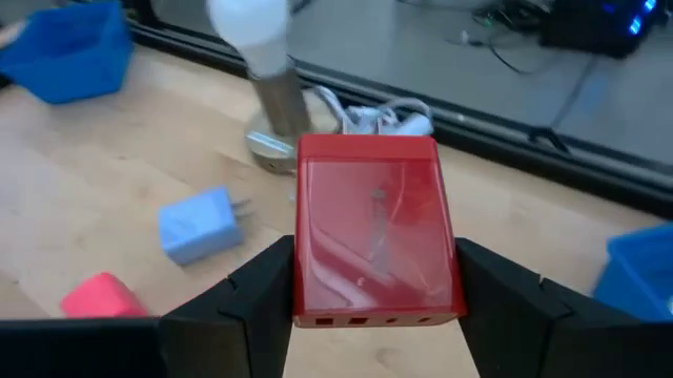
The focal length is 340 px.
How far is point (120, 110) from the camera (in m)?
0.40
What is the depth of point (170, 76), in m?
0.44
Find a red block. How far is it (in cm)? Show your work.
Location: (373, 236)
Opposite edges: (296, 231), (452, 231)
Size in pixels = 452 − 296 = 156 px
Physical size ≈ 4.2 cm
Depth = focal length × physical size ÷ size in pixels = 340 × 4.2 ÷ 156 = 9.2 cm
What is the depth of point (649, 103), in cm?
139.0
